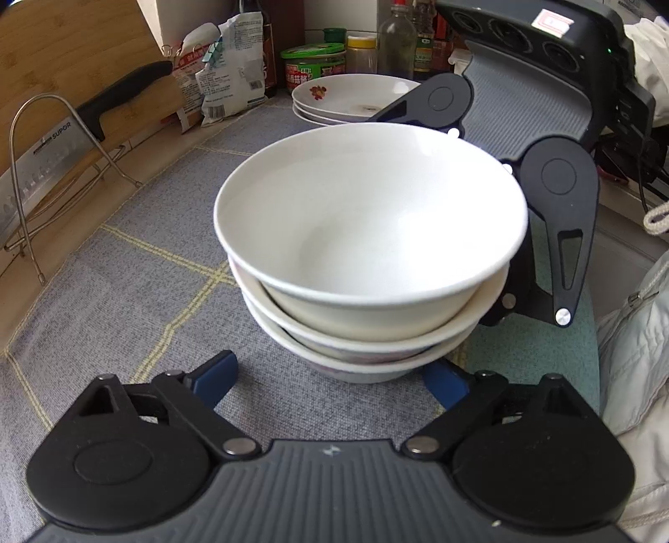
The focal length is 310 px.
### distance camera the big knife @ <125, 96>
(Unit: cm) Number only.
22.6

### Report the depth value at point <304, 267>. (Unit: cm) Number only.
13.5

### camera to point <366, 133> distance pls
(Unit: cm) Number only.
13.6

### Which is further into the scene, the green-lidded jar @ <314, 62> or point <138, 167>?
green-lidded jar @ <314, 62>

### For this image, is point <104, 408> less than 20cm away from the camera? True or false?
true

